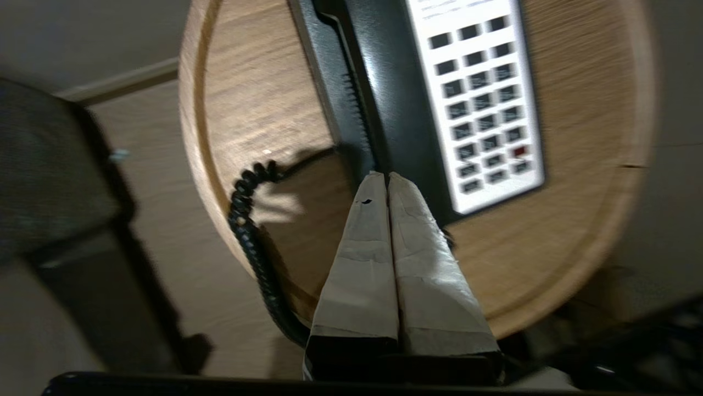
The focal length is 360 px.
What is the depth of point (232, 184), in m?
0.269
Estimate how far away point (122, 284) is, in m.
0.662
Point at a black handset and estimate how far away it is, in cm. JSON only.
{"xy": [420, 61], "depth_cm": 24.1}
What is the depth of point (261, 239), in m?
0.273
